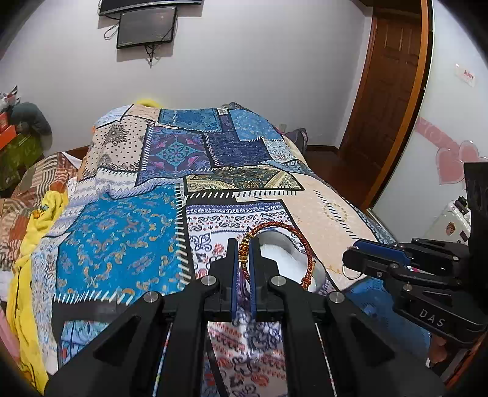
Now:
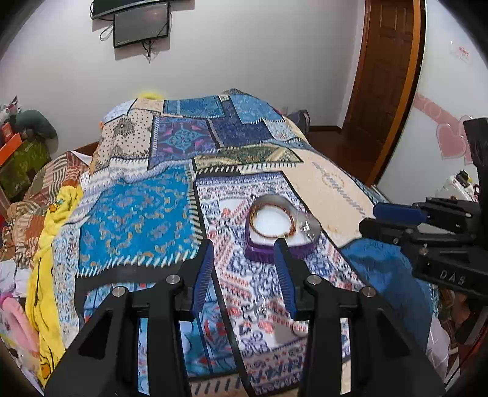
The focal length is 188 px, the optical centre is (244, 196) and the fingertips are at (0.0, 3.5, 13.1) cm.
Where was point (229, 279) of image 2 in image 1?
[220, 328]
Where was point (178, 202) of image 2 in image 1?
[164, 230]
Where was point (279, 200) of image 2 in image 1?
[279, 238]
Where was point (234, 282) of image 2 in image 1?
[225, 331]
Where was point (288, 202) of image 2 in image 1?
[288, 241]
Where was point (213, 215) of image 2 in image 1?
[203, 251]
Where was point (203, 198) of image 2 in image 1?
[193, 229]
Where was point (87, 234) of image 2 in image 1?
[65, 257]
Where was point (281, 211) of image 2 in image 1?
[281, 250]
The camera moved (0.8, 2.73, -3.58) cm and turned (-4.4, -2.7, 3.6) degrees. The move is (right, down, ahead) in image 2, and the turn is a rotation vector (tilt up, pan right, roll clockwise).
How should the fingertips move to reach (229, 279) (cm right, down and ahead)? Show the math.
Match in image 1: (220, 328)
Lens distortion: too large to triangulate
Depth: about 20.5 cm
Right of the camera: about -1.8 cm
Down from the camera: about 9.8 cm
From the fingertips = (right, down, depth) - fingertips = (-1.8, 9.8, 20.5) - (0.0, 3.5, 13.1) = (-1.8, 6.3, 7.4) cm
If I closed now, would that point be between the fingertips? no
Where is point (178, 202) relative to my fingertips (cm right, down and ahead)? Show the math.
Match in image 1: (164, 230)
Lens distortion: too large to triangulate
Depth: about 29.4 cm
Right of the camera: about -10.9 cm
Down from the camera: about 0.9 cm
From the fingertips = (right, down, depth) - fingertips = (-10.9, 0.9, 29.4) - (0.0, 3.5, 13.1) = (-10.9, -2.6, 16.3) cm
If I closed now, would that point be between the fingertips? no
